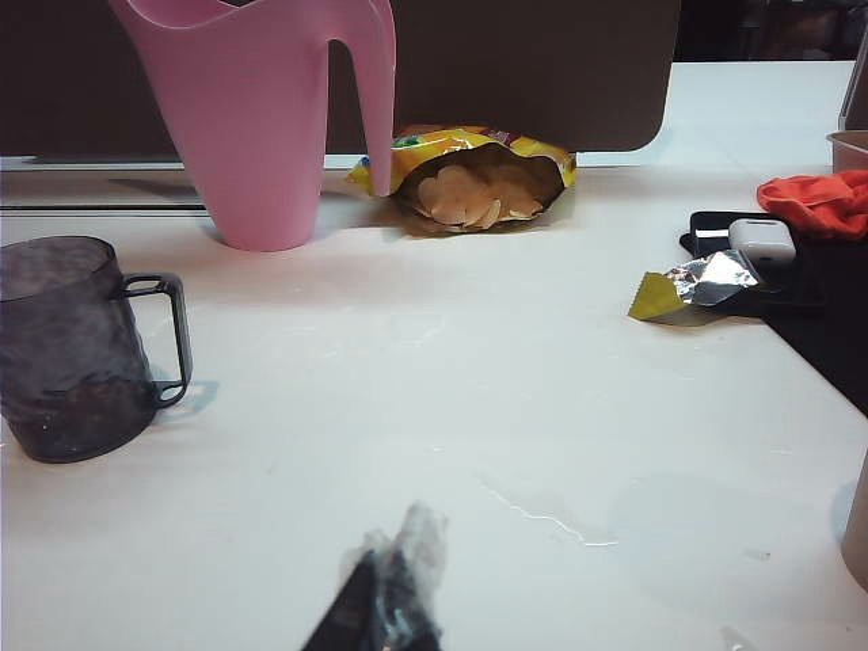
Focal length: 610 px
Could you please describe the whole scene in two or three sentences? A glossy white tabletop has a pink pitcher and an open yellow bag of snacks towards the back, with a dark translucent mug on the left. On the right are a torn gold and silver wrapper, a small white case in a black tray, and a crumpled red item near a black mat. A blurry dark object with something clear around its tip reaches in from the bottom edge.
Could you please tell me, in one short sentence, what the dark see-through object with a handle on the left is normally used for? It is normally used for holding drinks.
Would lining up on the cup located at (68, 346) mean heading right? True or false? False
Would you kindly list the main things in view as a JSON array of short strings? ["pink pitcher", "dark translucent mug", "open yellow snack bag", "gold and silver wrapper", "small white case", "black tray", "red cloth-like item", "black mat", "white tabletop"]
